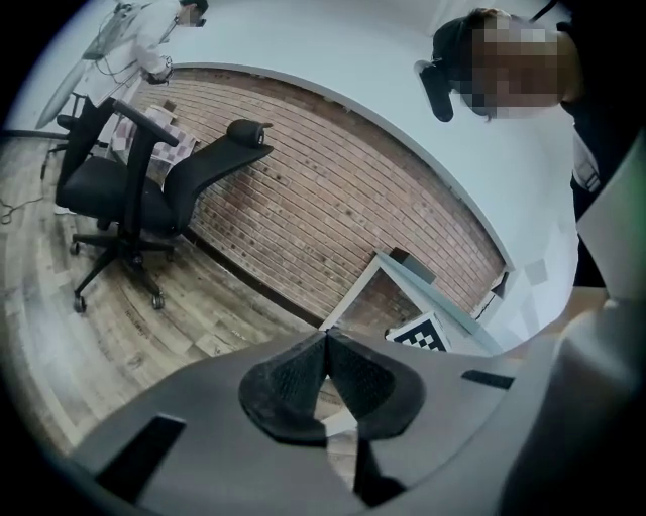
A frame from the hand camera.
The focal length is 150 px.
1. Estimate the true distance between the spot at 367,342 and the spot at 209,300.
38.5 inches
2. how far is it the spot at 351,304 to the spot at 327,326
10.1 inches
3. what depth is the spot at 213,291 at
32.1 inches
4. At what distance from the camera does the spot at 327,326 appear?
43.6 inches
